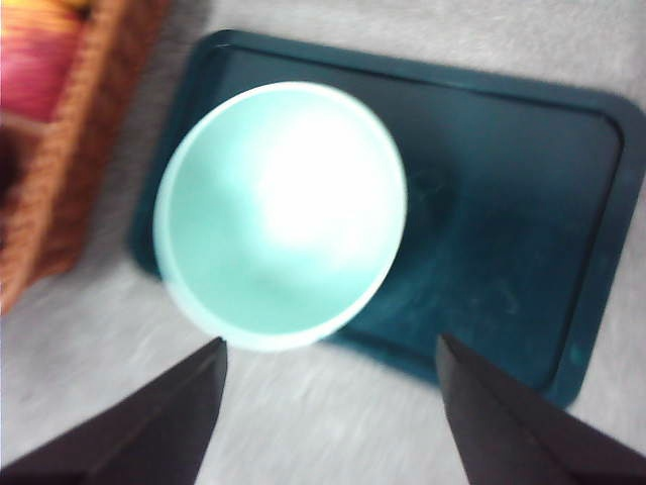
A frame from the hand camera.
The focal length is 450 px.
Distance of the surface at (478,106) from the lens?
Approximately 24.3 cm.

I'd like the distance from the camera to the teal bowl located at (284,212).
Approximately 26.5 cm.

Camera distance of the surface at (317,25)?
Approximately 28.1 cm.

Please tell me the depth of the surface at (563,386) as seen from the camera.
Approximately 21.2 cm.

